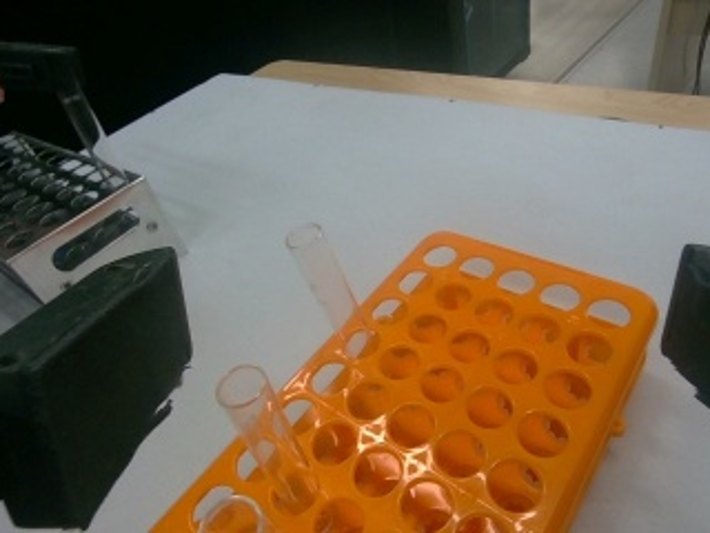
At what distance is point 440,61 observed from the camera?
1593 millimetres

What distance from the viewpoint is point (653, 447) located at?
0.680ft

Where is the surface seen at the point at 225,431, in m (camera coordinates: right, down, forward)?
(-0.071, 0.091, 0.269)

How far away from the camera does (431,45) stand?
156.4 centimetres

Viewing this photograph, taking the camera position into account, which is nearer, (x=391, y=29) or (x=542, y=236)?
(x=542, y=236)

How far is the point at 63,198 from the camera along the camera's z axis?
36.1 centimetres

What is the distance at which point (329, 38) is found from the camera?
134.0 centimetres

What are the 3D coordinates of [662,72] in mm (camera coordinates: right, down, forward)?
(930, -589, 1386)

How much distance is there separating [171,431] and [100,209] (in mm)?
164

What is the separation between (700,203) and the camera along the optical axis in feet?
1.01

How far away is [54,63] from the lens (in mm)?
307

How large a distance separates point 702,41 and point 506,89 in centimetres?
113.2

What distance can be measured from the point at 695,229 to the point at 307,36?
1.19 meters

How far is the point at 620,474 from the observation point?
20.3 centimetres

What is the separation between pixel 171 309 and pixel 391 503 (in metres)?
0.12

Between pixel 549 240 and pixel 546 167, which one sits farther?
pixel 546 167

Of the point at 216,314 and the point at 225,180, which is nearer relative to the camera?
the point at 216,314

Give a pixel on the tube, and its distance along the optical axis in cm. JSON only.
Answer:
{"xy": [85, 121], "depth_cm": 33.3}
